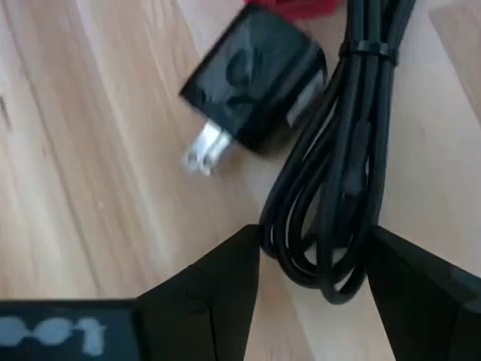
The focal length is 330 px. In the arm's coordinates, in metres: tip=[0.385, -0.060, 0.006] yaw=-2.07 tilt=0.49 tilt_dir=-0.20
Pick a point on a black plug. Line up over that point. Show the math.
Black plug: at (254, 77)
Spot straight below the gripper: (315, 240)
Offset right in the image ≈ -0.016 m
Offset up in the image ≈ 0.048 m
Image right, in the arm's axes = (cos(yaw), sin(yaw)) = (cos(-2.07), sin(-2.07)) = (-0.479, -0.878)
Image up, in the arm's axes = (-sin(yaw), cos(yaw)) = (0.878, -0.479)
Move = offset right × image right + offset up × image up = -0.016 × (-0.479, -0.878) + 0.048 × (0.878, -0.479) = (0.050, -0.009) m
New position = tip + move = (0.385, -0.060) + (0.050, -0.009) = (0.435, -0.069) m
Distance to move = √(0.050² + (-0.009)²) = 0.051 m
Already lined up (within 0.02 m)? 0.051 ≥ 0.02, so no
